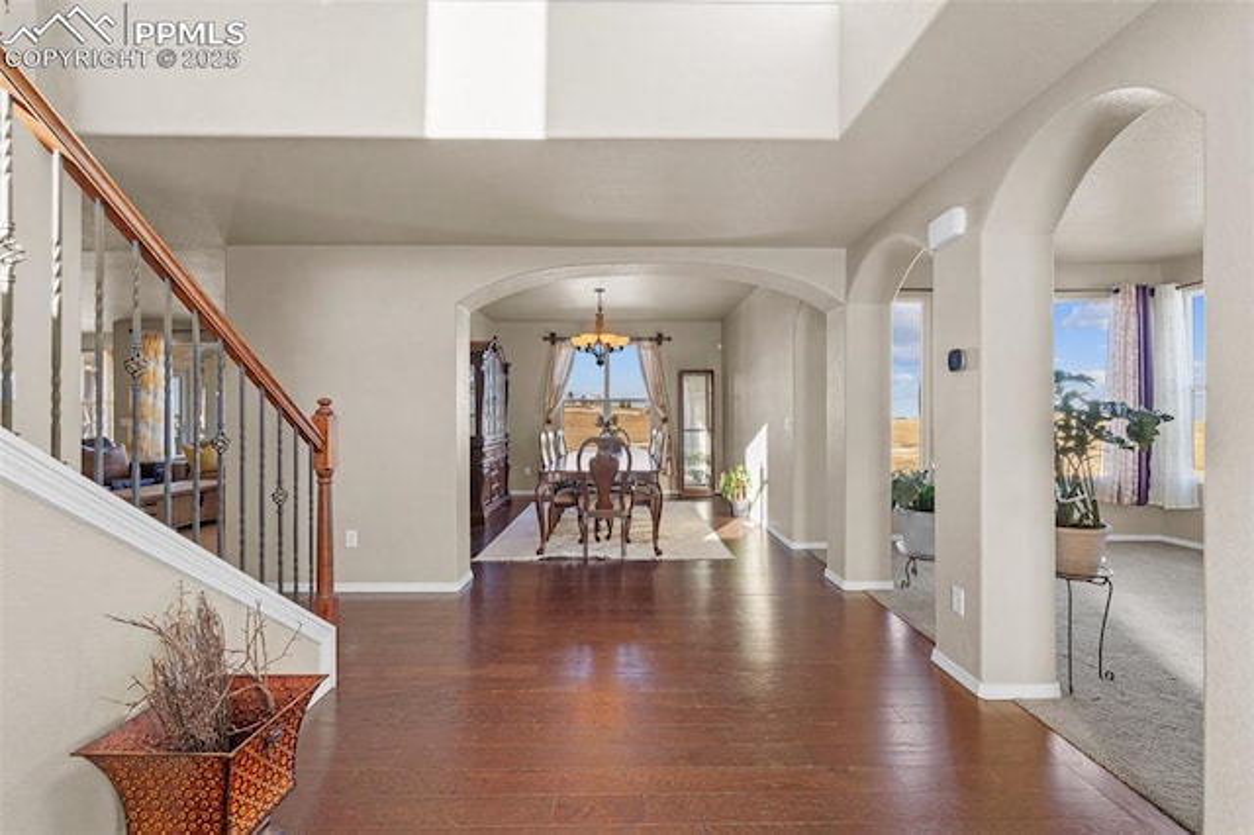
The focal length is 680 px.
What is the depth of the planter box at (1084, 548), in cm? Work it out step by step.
Endpoints: (1055, 550), (1104, 550)
Physical span ≈ 20.6 cm
Span in the image = 1104 - 1055 = 49 px
Depth = focal length × physical span / span in the image = 680 × 20.6 / 49 = 285.9 cm
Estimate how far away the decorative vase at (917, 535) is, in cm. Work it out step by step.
Endpoints: (915, 510), (915, 556)
Physical span ≈ 29.8 cm
Span in the image = 556 - 510 = 46 px
Depth = focal length × physical span / span in the image = 680 × 29.8 / 46 = 440.5 cm
